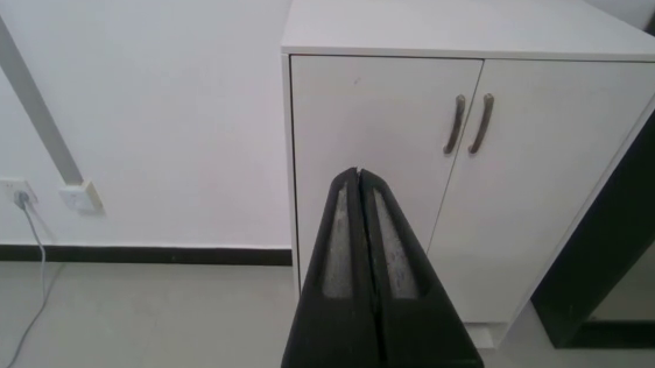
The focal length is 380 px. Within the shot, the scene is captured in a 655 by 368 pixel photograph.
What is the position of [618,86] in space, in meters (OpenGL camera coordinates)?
(0.383, 0.128, -0.505)

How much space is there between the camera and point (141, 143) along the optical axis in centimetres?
86.7

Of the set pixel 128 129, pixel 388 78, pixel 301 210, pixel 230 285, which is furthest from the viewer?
pixel 230 285

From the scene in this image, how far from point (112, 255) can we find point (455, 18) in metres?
1.071

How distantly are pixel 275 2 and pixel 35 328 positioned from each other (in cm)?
100.9

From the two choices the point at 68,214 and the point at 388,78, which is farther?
the point at 68,214

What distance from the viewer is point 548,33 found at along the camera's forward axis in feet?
1.730

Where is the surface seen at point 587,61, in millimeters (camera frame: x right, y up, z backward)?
(327, 154, -482)

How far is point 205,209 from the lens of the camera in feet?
3.271

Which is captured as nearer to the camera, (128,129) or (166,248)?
(128,129)

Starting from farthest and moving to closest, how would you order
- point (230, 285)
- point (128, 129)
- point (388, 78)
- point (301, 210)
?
point (230, 285)
point (128, 129)
point (301, 210)
point (388, 78)

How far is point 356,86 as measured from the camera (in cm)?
49.0

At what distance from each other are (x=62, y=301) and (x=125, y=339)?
0.236 m

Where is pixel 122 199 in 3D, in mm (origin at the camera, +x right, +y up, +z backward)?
(-525, -41, -973)

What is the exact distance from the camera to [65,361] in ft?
3.000

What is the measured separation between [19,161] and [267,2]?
2.328ft

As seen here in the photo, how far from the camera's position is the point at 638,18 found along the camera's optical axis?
0.726m

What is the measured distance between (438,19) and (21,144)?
0.928 meters

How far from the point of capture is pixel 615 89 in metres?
0.507

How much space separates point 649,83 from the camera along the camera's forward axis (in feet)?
1.652

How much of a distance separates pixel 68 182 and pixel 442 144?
2.850ft

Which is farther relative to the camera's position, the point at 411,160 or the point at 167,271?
the point at 167,271

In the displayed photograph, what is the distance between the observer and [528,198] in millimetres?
627
